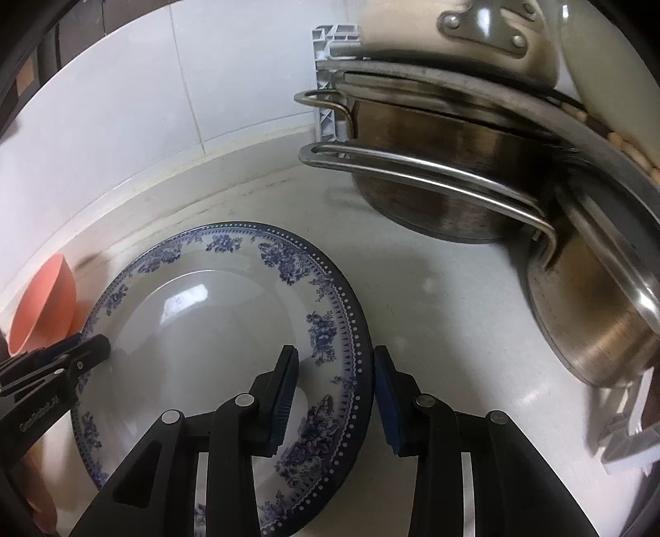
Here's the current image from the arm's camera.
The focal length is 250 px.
| pixel (362, 286) z-depth | 162 mm |
| range pixel (362, 286) to pixel (221, 148) | 216 mm |
| pixel (372, 196) z distance from camera | 202 mm |
| sensor-to-pixel (279, 172) distance | 269 mm |
| pixel (422, 86) camera depth | 107 mm |
| camera-to-pixel (221, 148) distance | 230 mm |
| closest between pixel (491, 354) and pixel (298, 146) | pixel (491, 354) |
